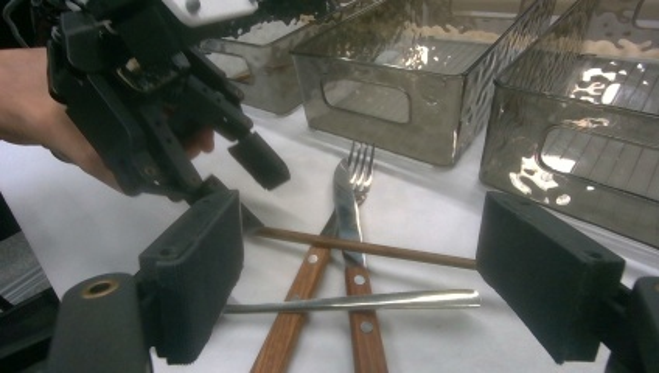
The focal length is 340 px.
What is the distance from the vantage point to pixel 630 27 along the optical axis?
0.333 metres

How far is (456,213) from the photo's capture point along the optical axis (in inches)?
8.94

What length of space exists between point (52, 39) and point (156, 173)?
0.074 metres

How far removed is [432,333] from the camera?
0.171 m

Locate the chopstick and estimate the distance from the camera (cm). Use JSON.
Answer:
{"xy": [366, 247], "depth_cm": 20.4}

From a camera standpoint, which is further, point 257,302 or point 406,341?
point 257,302

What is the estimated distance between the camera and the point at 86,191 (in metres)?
0.312

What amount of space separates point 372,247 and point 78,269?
0.690 feet

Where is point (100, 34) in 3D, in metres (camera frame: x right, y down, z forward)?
(-0.101, -0.067, 0.148)

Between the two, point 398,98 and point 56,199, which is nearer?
point 398,98

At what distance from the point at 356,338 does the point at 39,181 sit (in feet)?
1.178

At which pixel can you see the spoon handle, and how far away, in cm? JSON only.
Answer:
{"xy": [358, 302], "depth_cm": 17.0}

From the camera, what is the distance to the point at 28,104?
170 millimetres

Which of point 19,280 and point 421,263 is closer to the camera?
point 421,263

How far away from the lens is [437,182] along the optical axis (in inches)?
9.95

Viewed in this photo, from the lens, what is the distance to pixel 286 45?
0.326 m

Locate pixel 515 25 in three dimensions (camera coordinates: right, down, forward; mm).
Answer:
(143, -123, 257)

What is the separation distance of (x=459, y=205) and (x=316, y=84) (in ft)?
0.504

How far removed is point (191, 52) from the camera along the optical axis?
207mm
